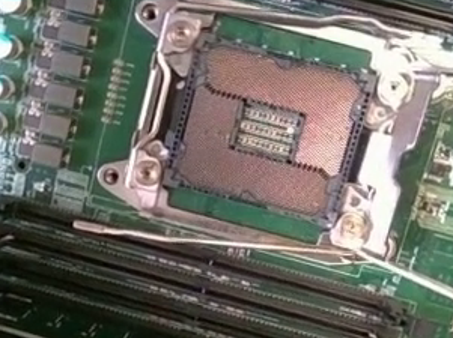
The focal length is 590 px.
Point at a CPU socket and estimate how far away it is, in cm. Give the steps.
Location: (264, 125)
Edge pixels: (174, 107), (360, 152)
Span in pixels = sqrt((360 - 174)**2 + (152 - 107)**2) = 191 px
True span ~ 6.3 cm
Distance = focal length * true span / span in pixels = 590 * 6.3 / 191 = 19.5 cm
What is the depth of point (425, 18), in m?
0.18
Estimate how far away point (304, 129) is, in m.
0.19
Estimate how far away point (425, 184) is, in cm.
19.5
